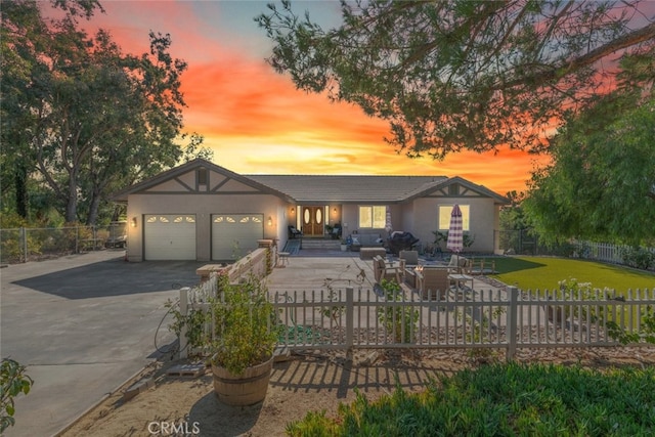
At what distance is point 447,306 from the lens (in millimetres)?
5961

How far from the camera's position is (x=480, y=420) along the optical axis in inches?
98.5

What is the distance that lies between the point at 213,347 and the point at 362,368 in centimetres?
239

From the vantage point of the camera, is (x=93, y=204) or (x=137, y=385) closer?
(x=137, y=385)

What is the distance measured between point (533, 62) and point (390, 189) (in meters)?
19.4

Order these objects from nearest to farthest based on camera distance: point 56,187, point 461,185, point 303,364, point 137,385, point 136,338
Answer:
1. point 137,385
2. point 303,364
3. point 136,338
4. point 461,185
5. point 56,187

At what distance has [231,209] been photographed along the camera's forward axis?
18.0 metres

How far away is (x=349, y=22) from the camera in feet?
18.0

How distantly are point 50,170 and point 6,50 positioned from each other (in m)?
16.6

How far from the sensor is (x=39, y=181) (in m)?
31.4

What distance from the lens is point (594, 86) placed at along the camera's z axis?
6582mm

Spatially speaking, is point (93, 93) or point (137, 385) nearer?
point (137, 385)

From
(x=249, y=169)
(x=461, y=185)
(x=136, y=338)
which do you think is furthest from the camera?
(x=249, y=169)

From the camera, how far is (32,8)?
735 inches

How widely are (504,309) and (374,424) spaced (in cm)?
647

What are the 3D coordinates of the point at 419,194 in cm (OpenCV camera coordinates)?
(553, -142, 2089)

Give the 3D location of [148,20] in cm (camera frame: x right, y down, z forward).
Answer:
(-410, -453, 794)

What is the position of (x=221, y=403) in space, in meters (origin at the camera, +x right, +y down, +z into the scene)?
(-1.34, 2.35, 4.39)

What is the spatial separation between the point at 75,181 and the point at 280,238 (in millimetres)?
16558

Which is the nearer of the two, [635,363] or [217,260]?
[635,363]

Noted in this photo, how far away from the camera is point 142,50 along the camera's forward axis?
82.5ft

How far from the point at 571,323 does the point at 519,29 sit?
519cm

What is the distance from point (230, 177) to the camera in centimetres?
1783
